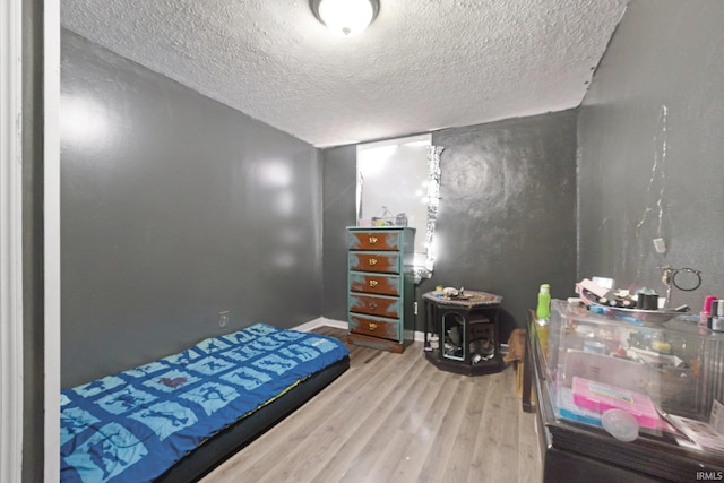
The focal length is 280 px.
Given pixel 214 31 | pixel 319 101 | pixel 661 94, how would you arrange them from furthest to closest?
pixel 319 101 > pixel 214 31 > pixel 661 94

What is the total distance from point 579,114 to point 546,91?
1.49 ft

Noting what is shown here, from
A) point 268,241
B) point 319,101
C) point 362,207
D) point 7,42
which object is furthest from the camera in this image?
point 362,207

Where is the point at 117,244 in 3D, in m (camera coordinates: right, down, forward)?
(-1.60, 0.02, 1.84)

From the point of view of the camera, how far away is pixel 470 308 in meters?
2.30

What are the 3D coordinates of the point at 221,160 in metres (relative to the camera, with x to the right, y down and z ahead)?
(-1.23, -0.71, 2.47)

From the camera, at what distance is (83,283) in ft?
5.55

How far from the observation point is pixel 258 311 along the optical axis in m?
2.84

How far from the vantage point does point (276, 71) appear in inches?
79.4

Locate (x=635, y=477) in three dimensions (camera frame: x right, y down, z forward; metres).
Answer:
(0.51, 0.44, 0.53)

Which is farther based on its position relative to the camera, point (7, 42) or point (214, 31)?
point (214, 31)

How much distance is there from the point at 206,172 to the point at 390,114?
172 centimetres

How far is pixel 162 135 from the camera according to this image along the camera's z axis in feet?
6.79

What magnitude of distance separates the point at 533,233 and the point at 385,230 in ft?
4.52

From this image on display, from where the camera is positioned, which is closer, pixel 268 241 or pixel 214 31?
pixel 214 31

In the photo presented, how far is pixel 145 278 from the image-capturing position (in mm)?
1986

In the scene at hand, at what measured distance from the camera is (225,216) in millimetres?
2523

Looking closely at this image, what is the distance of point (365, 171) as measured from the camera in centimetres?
348

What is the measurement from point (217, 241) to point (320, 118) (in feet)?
4.97

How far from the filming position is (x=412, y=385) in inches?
85.4

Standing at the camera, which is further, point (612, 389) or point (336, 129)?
point (336, 129)

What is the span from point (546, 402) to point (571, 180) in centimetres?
241

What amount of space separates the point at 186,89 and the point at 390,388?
9.18 ft
